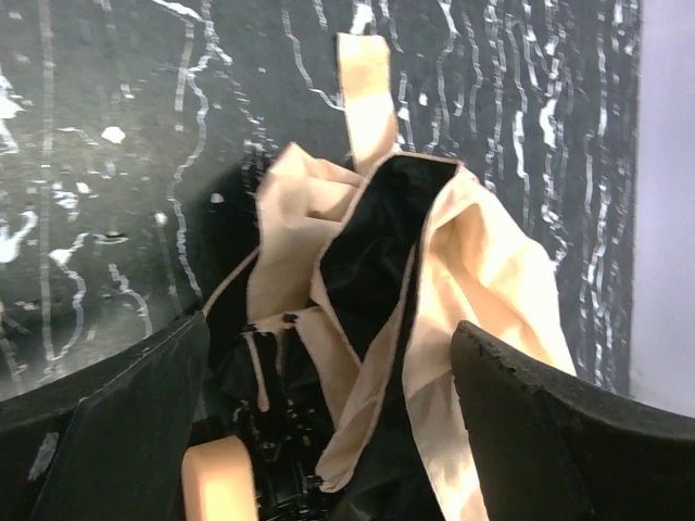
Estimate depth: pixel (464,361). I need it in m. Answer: 0.130
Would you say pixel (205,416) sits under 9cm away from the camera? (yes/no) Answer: no
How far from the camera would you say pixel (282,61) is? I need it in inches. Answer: 8.8
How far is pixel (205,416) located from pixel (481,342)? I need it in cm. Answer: 14.7
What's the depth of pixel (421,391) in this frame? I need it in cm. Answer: 13.6
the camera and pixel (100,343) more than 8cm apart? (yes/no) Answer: yes
